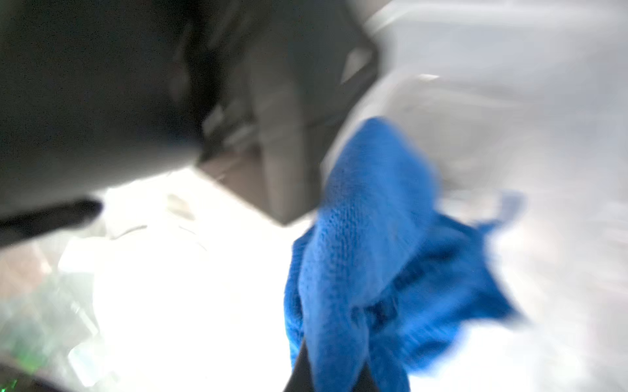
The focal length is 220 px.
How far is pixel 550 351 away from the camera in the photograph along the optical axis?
0.580ft

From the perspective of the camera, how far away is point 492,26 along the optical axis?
15.8 centimetres

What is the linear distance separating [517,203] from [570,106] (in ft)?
0.24

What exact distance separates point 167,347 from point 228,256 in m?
0.12

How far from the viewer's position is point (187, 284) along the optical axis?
22.2cm

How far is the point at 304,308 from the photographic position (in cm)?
7.1

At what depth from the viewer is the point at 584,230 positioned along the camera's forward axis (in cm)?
16.4

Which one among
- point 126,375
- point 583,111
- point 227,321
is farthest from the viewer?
point 126,375

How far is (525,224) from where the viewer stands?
169mm

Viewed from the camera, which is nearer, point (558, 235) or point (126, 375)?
point (558, 235)

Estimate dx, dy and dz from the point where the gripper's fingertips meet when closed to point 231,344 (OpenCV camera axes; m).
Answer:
(-0.095, 0.096, 0.129)

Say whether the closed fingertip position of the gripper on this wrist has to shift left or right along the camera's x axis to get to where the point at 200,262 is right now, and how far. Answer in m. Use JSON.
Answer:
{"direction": "left", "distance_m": 0.123}

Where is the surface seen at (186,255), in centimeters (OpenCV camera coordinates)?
(-13.7, 6.0, 21.9)

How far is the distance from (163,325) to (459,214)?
12.09 inches

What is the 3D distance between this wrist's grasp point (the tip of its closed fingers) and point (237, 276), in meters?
0.15

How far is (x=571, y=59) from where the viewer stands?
15.3 centimetres

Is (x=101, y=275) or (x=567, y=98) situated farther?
(x=101, y=275)

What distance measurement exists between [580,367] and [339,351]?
0.25m

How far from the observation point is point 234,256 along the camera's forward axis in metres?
0.21

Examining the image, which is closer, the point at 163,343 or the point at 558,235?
the point at 558,235

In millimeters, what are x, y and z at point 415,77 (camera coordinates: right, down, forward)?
(71, -82, 170)

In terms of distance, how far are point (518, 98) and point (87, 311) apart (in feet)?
1.50

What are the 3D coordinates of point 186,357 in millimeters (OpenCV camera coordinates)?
(-145, 165, 232)

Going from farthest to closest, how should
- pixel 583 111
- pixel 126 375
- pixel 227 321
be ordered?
pixel 126 375 → pixel 227 321 → pixel 583 111

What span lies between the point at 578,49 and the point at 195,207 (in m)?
0.33

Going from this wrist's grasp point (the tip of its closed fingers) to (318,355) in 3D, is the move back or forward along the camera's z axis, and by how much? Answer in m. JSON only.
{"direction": "back", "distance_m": 0.034}

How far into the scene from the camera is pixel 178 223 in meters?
0.22
